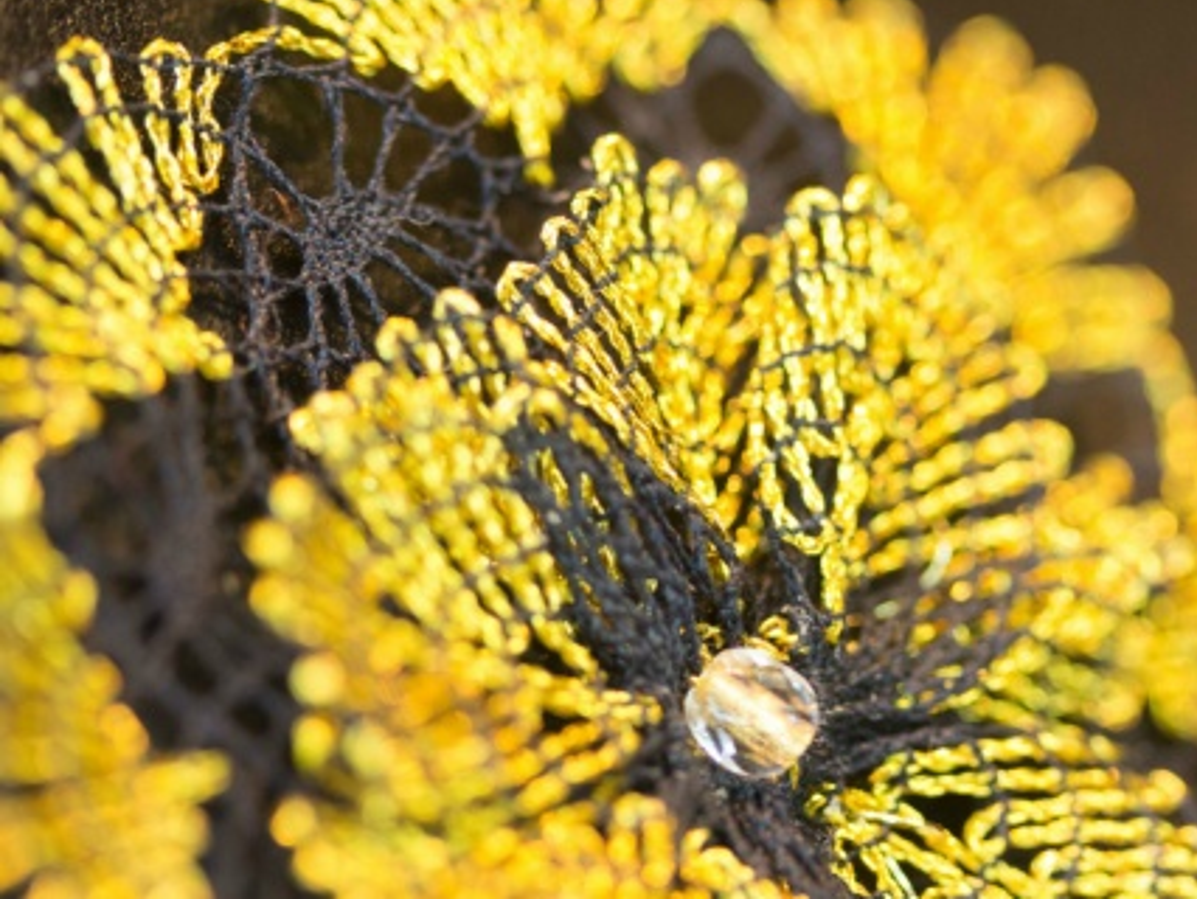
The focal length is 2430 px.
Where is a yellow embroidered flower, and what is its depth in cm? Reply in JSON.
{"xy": [687, 552], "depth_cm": 7.8}
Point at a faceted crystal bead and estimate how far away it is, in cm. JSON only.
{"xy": [751, 712], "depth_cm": 7.3}
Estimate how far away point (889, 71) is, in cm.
8.9
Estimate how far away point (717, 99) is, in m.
0.098
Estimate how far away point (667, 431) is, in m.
0.080
